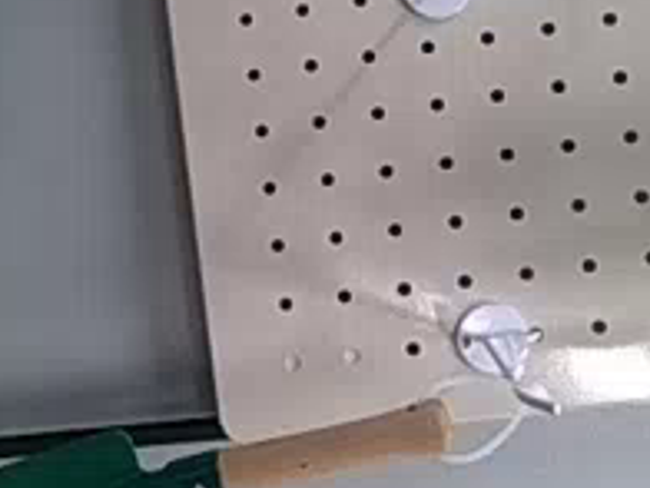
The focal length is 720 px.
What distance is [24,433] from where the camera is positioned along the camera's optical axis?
15.04 inches

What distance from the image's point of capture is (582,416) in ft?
1.306

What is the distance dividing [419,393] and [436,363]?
0.054 ft

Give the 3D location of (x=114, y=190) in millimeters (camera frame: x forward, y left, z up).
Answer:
(383, 116, 29)

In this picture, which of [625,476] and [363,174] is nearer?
[363,174]

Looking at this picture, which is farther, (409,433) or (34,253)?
(34,253)

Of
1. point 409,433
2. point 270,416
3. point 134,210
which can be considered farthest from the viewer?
point 134,210

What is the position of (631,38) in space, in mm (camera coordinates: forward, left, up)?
(369, -144, 100)

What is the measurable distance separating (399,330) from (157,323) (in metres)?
0.127

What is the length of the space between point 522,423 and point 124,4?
306mm

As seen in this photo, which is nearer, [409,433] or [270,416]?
[409,433]

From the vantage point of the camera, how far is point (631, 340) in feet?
1.218

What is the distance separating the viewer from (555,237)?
14.49 inches

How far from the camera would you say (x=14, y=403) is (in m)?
0.382

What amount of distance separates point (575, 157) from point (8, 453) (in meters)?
0.320

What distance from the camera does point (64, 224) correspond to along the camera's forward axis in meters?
0.382

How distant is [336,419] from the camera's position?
0.363 metres

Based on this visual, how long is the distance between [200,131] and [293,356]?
0.122m

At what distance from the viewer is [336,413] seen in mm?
363

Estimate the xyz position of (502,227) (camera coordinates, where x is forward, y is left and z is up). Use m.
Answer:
(0.367, -0.083, 0.009)

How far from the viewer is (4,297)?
38.0 centimetres

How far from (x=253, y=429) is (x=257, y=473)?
0.110m

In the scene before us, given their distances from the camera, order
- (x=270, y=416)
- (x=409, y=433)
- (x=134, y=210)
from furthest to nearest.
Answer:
(x=134, y=210)
(x=270, y=416)
(x=409, y=433)
